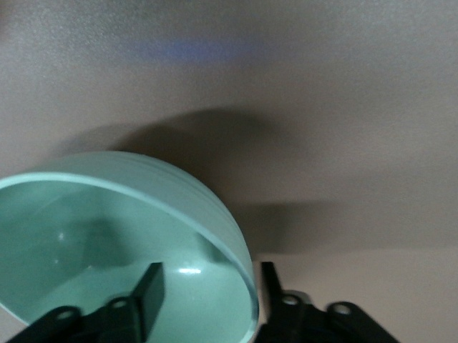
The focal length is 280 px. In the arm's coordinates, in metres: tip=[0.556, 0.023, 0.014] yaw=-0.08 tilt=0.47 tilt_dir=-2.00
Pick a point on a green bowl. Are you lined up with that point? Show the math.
Green bowl: at (88, 218)
Where the gripper would land: (212, 273)
Offset right in the picture ≈ -0.073 m
Offset up in the picture ≈ 0.030 m
Picture right, in the arm's axes = (cos(yaw), sin(yaw)) = (cos(-0.08), sin(-0.08)) = (0.997, -0.080)
Picture up, in the arm's axes = (-sin(yaw), cos(yaw)) = (0.080, 0.997)
Move = offset right × picture right + offset up × picture up = -0.073 × (0.997, -0.080) + 0.030 × (0.080, 0.997) = (-0.070, 0.036) m
Goal = tip + move = (0.556, 0.023) + (-0.070, 0.036) = (0.486, 0.059) m
Length of the move = √((-0.070)² + 0.036²) = 0.079 m
Lined up (within 0.02 m)? 0.079 ≥ 0.02, so no
